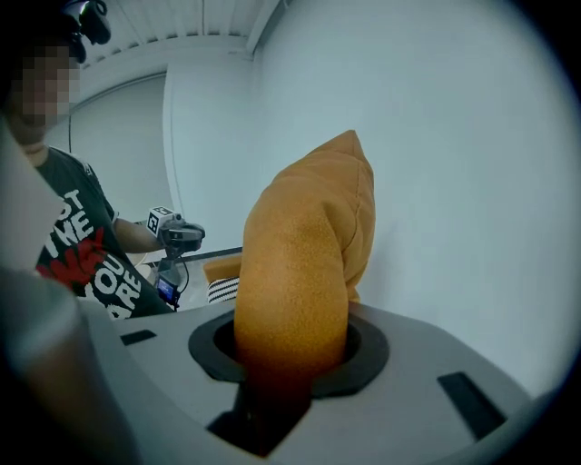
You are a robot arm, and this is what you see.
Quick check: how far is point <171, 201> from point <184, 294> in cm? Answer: 99.2 cm
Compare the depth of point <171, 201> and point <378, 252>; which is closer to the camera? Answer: point <378, 252>
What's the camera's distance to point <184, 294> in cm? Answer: 111.3 cm
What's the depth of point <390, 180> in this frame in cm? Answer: 29.7 cm
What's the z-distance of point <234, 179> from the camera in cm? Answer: 136.6 cm
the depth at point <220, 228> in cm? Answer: 153.5 cm
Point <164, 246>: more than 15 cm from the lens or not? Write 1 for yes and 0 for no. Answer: 1
